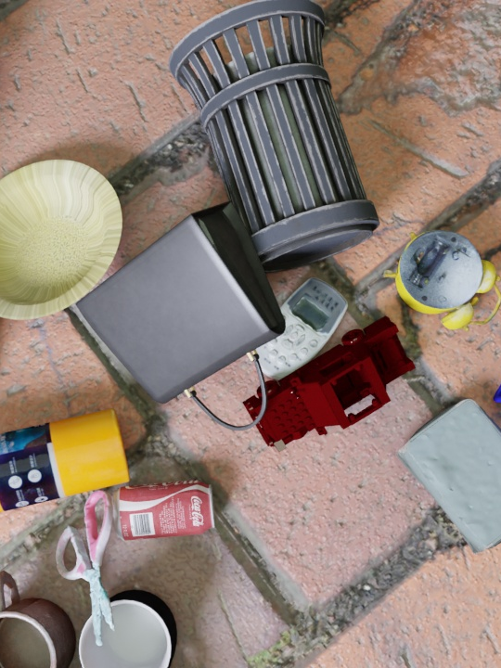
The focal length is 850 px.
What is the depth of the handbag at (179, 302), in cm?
82.9
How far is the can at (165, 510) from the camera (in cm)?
84.9
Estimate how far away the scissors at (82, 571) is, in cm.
79.8
